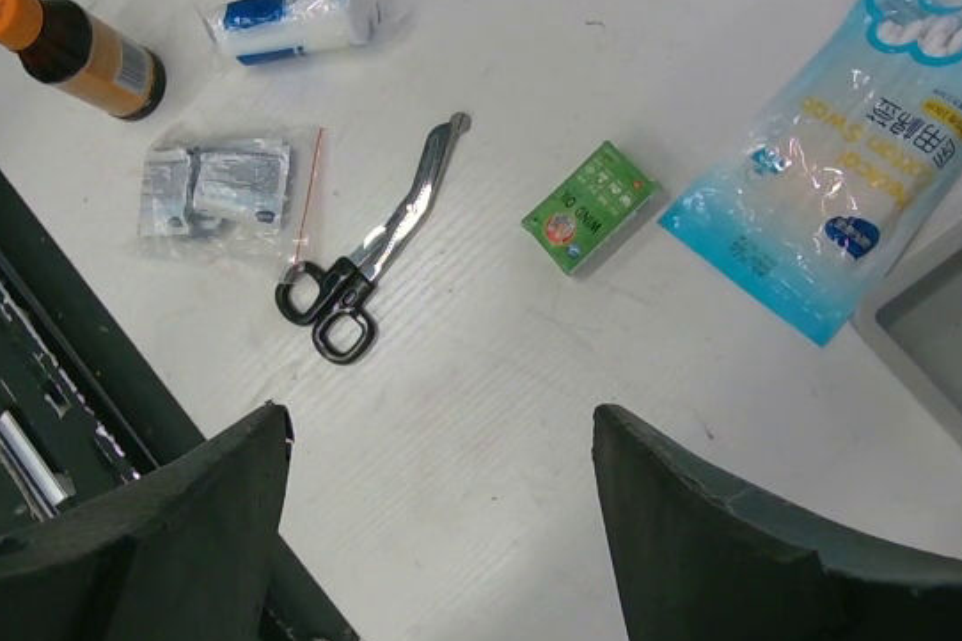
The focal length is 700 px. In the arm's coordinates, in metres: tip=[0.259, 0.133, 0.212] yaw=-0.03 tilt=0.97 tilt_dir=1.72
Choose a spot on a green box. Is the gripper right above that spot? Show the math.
Green box: at (609, 187)
Spot straight below the gripper: (545, 395)
Error right in the image: about 0.033 m
Error up in the image: about 0.097 m
Image right, in the arm's axes = (cos(yaw), sin(yaw)) = (cos(-0.03), sin(-0.03)) = (1.000, -0.030)
Image up, in the arm's axes = (-sin(yaw), cos(yaw)) = (0.030, 1.000)
Move = error right * image right + error up * image up = 0.033 * (1.000, -0.030) + 0.097 * (0.030, 1.000) = (0.036, 0.096) m
Goal = tip + move = (0.259, 0.133) + (0.036, 0.096) = (0.295, 0.229) m
Length of the move = sqrt(0.036^2 + 0.096^2) = 0.103 m
Lined up (within 0.02 m)? 0.103 >= 0.02, so no
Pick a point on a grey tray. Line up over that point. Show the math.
Grey tray: at (939, 320)
Spot straight below the gripper: (545, 395)
Error right in the image: about 0.173 m
Error up in the image: about 0.033 m
Image right, in the arm's axes = (cos(yaw), sin(yaw)) = (cos(-0.03), sin(-0.03)) = (1.000, -0.030)
Image up, in the arm's axes = (-sin(yaw), cos(yaw)) = (0.030, 1.000)
Move = error right * image right + error up * image up = 0.173 * (1.000, -0.030) + 0.033 * (0.030, 1.000) = (0.174, 0.028) m
Goal = tip + move = (0.259, 0.133) + (0.174, 0.028) = (0.433, 0.161) m
Length of the move = sqrt(0.174^2 + 0.028^2) = 0.176 m
Already lined up (within 0.02 m)? 0.176 >= 0.02, so no
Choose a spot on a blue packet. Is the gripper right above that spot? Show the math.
Blue packet: at (852, 155)
Spot straight below the gripper: (545, 395)
Error right in the image: about 0.137 m
Error up in the image: about 0.106 m
Image right, in the arm's axes = (cos(yaw), sin(yaw)) = (cos(-0.03), sin(-0.03)) = (1.000, -0.030)
Image up, in the arm's axes = (-sin(yaw), cos(yaw)) = (0.030, 1.000)
Move = error right * image right + error up * image up = 0.137 * (1.000, -0.030) + 0.106 * (0.030, 1.000) = (0.140, 0.102) m
Goal = tip + move = (0.259, 0.133) + (0.140, 0.102) = (0.399, 0.235) m
Length of the move = sqrt(0.140^2 + 0.102^2) = 0.173 m
Lined up (within 0.02 m)? 0.173 >= 0.02, so no
